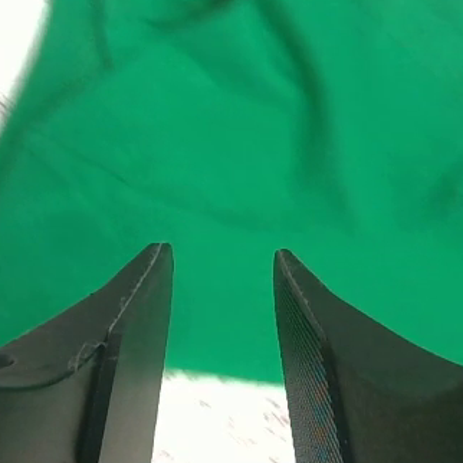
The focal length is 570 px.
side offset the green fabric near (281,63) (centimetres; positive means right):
+3
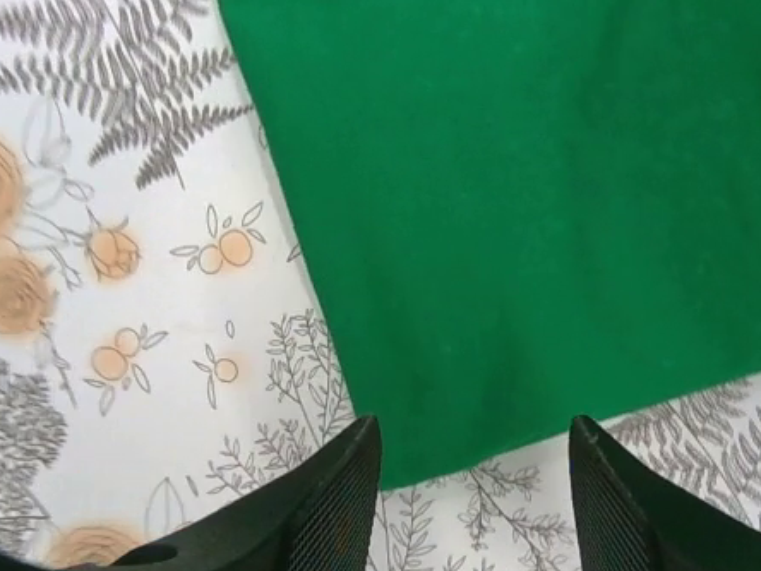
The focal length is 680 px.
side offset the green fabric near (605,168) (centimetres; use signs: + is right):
+4
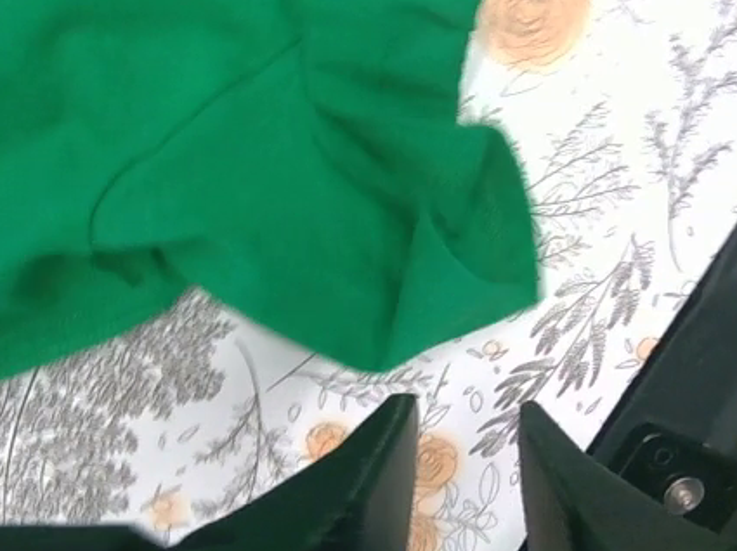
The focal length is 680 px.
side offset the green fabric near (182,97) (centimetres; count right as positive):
-9
